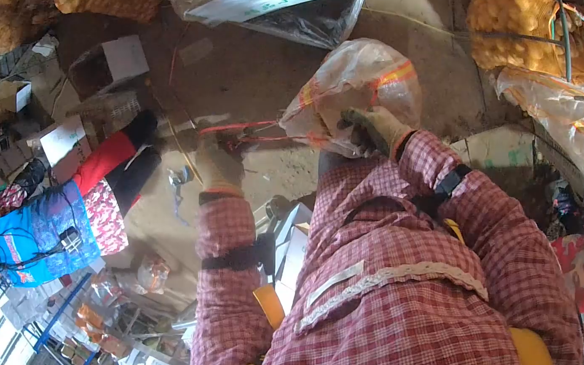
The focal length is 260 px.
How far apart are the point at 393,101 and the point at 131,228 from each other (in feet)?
7.42

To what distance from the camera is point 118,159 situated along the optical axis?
986 millimetres

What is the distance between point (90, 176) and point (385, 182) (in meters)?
1.08

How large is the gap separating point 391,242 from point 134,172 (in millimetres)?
1337

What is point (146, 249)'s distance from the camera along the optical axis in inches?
81.17

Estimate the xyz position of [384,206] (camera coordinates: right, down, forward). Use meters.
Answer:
(0.144, 0.035, 0.381)

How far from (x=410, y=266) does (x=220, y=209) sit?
277mm

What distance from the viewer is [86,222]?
29.47 inches

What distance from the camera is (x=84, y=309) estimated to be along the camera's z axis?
206.0 cm

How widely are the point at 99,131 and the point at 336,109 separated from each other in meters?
1.22

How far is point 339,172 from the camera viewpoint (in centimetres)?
66.0

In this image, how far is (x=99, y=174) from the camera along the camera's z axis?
0.87 m

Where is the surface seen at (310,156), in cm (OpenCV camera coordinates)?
(8.8, -12.4, 124.4)

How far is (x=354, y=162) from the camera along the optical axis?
65.8 cm

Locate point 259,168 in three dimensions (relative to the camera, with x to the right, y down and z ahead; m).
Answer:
(-0.165, -0.074, 1.329)

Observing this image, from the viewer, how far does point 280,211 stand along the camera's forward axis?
3.915ft

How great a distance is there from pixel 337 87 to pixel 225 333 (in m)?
0.46

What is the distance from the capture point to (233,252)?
36.9 centimetres
